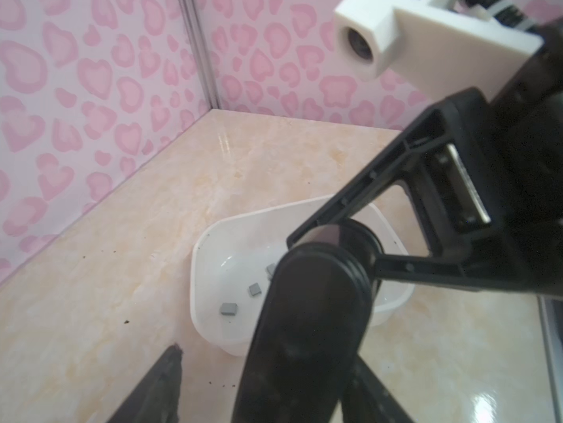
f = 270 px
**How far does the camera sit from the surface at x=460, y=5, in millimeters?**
130

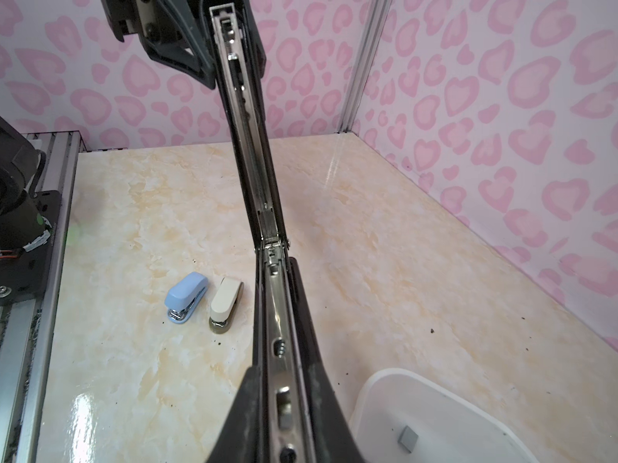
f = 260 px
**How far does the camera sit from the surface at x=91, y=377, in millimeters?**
247

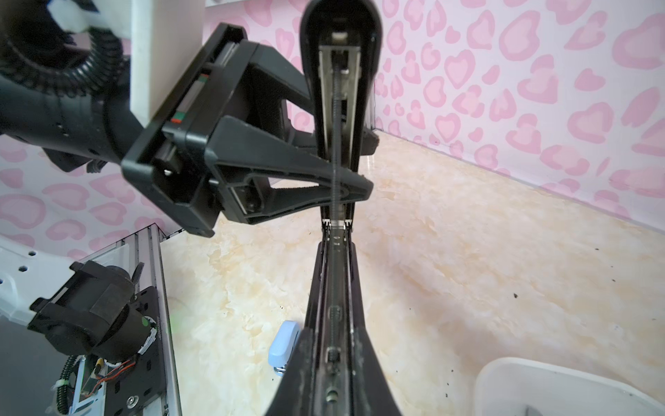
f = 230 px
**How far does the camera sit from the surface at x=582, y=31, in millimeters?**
375

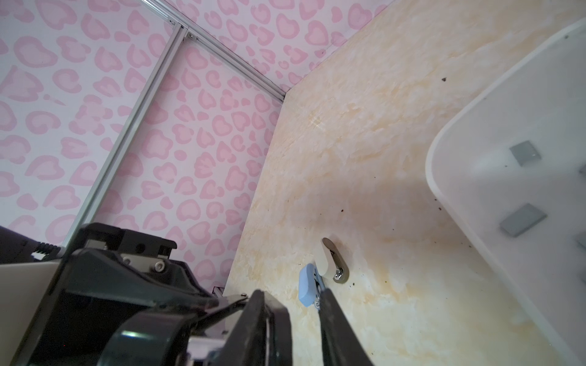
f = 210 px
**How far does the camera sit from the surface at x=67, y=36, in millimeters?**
541

